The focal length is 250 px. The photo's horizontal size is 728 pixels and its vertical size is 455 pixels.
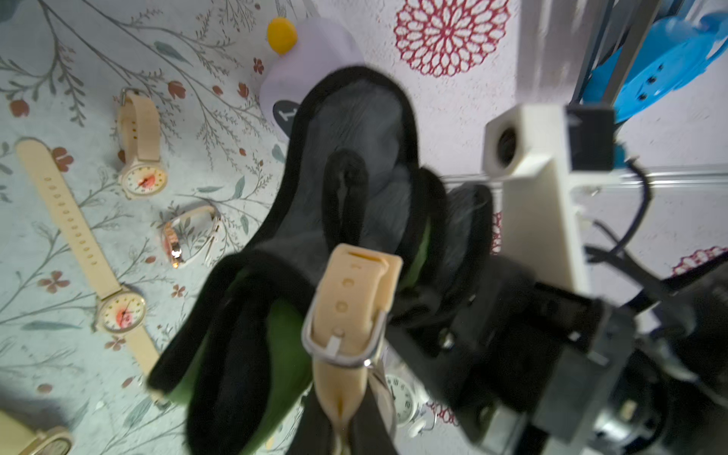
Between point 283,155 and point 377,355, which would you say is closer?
point 377,355

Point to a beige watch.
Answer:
[351, 300]

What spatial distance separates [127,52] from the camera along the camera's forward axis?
0.200m

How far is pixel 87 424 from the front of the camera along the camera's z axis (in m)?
0.195

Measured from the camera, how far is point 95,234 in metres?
0.193

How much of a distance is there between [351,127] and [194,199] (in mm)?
194

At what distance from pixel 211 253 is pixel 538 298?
0.904ft

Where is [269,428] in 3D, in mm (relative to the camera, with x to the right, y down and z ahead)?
(-29, 71, 95)

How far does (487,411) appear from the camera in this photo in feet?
0.320

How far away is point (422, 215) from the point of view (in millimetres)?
113

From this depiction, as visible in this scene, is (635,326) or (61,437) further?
(61,437)

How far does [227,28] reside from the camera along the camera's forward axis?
10.62 inches

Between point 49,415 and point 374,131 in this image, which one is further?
point 49,415

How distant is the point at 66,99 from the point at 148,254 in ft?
0.387

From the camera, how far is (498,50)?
41.1 centimetres

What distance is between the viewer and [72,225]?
18.1 cm

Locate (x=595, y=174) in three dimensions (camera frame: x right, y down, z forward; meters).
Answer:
(0.120, -0.023, 0.122)
